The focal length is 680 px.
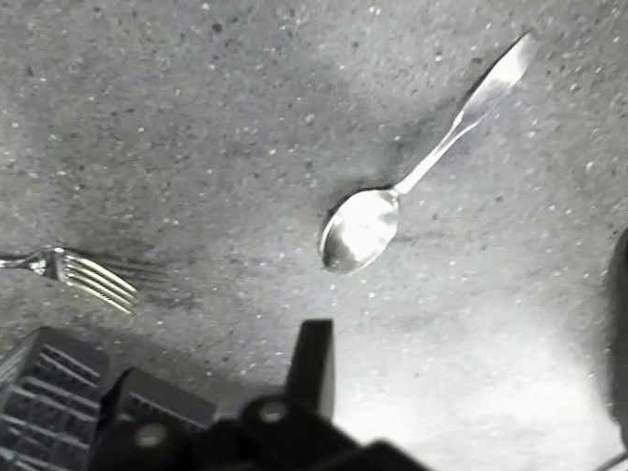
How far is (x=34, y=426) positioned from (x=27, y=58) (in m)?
0.192

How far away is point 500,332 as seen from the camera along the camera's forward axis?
0.461 meters

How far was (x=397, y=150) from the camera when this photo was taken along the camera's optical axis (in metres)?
0.375

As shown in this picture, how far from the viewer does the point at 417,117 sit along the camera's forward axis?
0.364 meters

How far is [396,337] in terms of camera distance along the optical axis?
0.460 m

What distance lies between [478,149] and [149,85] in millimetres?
176

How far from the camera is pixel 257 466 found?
0.109 metres

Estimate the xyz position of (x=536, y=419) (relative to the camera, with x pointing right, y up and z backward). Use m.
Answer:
(0.176, -0.146, -0.518)

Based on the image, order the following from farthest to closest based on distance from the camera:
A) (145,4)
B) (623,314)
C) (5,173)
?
(623,314) → (5,173) → (145,4)

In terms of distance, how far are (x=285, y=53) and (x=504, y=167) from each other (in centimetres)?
13.9

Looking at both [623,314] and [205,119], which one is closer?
[205,119]

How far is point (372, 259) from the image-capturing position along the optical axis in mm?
402

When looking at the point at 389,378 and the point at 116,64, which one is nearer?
the point at 116,64

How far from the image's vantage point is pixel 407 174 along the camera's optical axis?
1.261 feet

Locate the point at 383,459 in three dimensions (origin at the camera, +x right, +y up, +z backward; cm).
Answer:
(1.0, -3.1, -9.3)

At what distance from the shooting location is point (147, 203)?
15.37 inches

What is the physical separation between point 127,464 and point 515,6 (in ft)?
0.986

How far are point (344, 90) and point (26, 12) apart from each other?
5.87 inches

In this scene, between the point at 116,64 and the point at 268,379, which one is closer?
the point at 116,64

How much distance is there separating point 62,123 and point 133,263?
93 millimetres

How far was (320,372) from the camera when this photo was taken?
13.1cm

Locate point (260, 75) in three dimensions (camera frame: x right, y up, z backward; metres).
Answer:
(-0.026, 0.079, -0.349)

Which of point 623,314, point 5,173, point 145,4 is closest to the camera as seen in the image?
point 145,4
